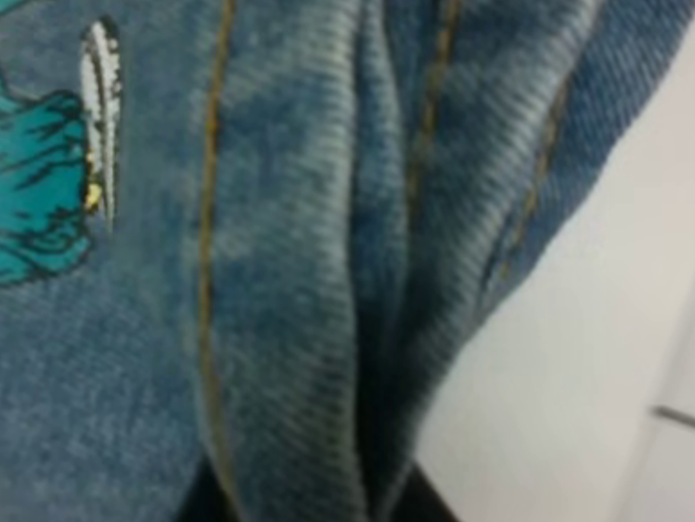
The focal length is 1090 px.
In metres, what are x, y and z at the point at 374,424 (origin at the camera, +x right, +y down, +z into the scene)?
(0.003, 0.016, 0.104)

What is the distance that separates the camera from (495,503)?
0.438 meters

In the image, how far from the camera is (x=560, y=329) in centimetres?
44.4

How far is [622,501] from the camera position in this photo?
1.523ft

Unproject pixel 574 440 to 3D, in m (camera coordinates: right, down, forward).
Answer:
(0.092, 0.073, 0.456)

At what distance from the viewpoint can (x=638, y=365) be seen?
46.9 cm

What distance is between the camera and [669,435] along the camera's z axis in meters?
0.457

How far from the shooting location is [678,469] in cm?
44.7

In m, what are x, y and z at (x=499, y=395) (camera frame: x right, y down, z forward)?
(0.059, 0.052, 0.432)

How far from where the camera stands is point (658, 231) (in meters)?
0.465

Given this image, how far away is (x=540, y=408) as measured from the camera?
0.444 meters

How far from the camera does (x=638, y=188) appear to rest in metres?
0.456
